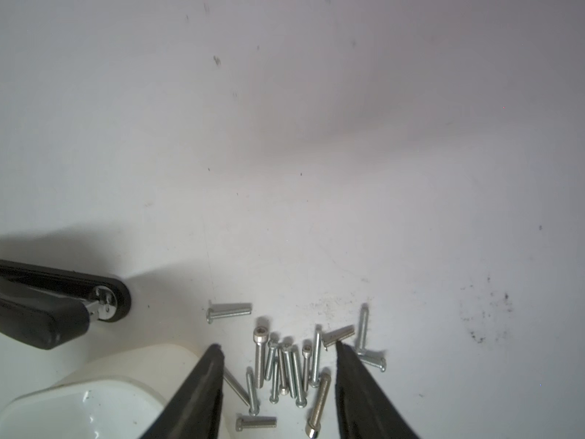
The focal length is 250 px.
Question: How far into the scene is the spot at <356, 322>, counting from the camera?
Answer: The spot at <356, 322> lies at roughly 20.0 cm from the camera.

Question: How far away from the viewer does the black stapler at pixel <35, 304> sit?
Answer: Seen from the camera, the black stapler at pixel <35, 304> lies at a depth of 16.3 cm.

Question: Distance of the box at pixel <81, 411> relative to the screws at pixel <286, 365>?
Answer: Measured in 3D, the distance from the screws at pixel <286, 365> to the box at pixel <81, 411> is 20.8 cm.

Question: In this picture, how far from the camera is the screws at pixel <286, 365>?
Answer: From the viewpoint of this photo, the screws at pixel <286, 365> is 20.4 cm away.

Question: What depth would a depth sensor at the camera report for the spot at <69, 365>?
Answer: In this image, the depth of the spot at <69, 365> is roughly 22.4 cm.

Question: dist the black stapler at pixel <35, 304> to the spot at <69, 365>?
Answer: The actual distance between the black stapler at pixel <35, 304> and the spot at <69, 365> is close to 10.3 cm.

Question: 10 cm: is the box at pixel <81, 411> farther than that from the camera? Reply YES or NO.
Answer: YES

